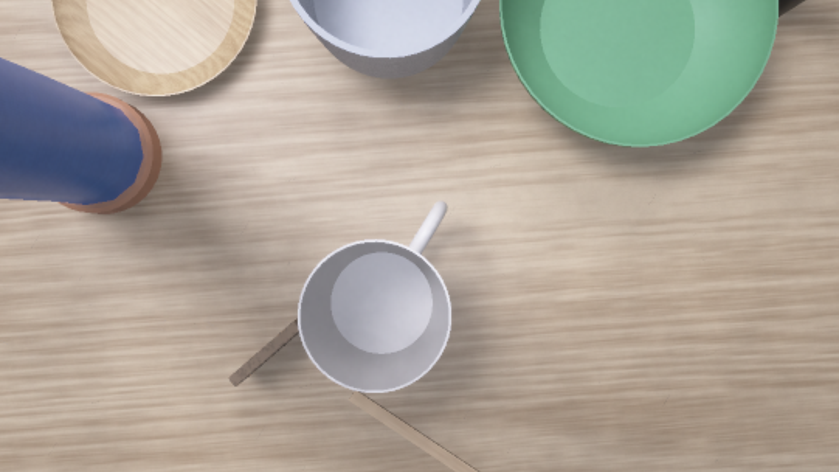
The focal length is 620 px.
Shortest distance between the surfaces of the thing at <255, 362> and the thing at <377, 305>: 0.5 inches
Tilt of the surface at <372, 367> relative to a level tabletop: 85 deg
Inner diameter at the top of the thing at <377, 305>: 3.7 inches
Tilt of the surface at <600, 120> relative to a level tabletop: 40 deg
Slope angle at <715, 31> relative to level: 38 deg
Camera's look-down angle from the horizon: 89 deg
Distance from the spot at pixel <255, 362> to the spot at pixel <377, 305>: 4.0 inches
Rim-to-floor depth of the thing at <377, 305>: 3.7 inches
